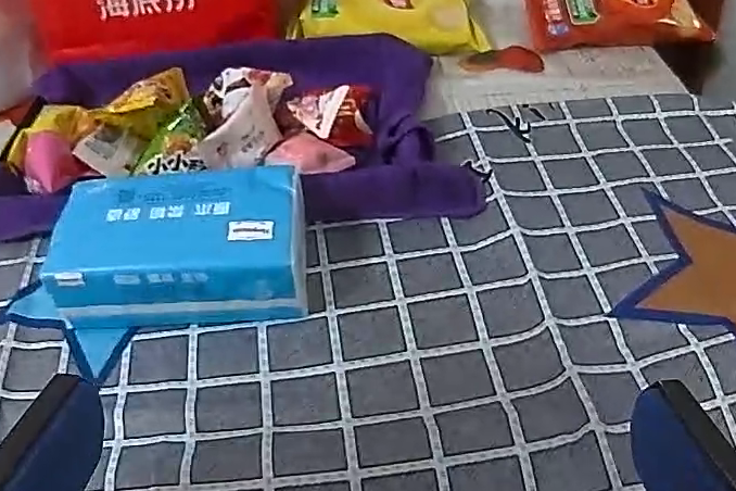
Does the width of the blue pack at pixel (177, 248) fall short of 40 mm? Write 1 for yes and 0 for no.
0
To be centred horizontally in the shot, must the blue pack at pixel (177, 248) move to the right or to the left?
right
